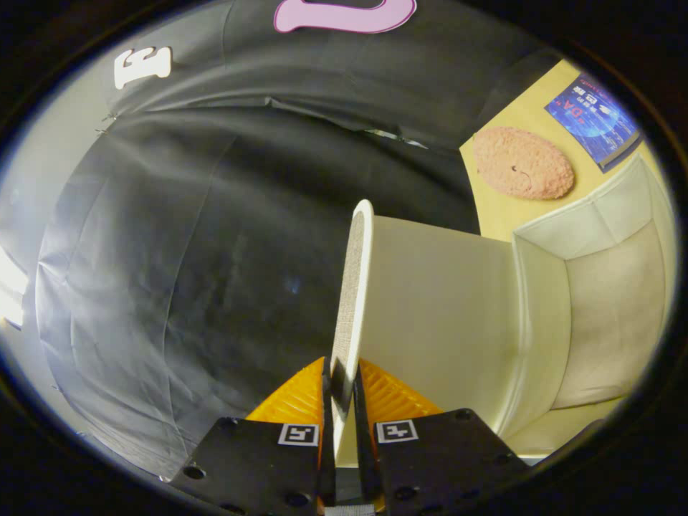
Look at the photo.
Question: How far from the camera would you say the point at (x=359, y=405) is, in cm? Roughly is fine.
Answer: Maybe 8 cm.

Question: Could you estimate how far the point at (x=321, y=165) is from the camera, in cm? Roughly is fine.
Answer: Its depth is about 51 cm.

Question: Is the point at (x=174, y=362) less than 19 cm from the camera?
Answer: Nope.

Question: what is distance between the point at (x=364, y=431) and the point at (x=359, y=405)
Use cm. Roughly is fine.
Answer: The distance is about 2 cm.

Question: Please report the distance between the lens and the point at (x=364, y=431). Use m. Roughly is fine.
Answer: That's 0.06 m.

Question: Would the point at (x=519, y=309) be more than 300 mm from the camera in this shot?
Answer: Nope.

